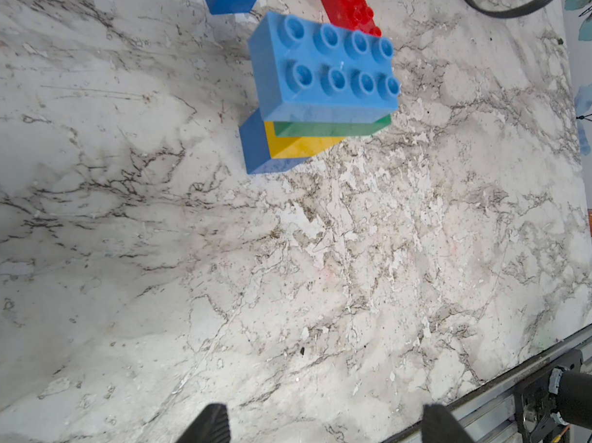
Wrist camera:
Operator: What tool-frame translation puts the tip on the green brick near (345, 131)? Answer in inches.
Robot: right 0.5 inches, then up 2.2 inches, then forward 4.4 inches
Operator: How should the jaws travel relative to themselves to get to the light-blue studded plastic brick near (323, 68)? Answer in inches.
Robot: right 0.0 inches, then up 3.3 inches, then forward 3.2 inches
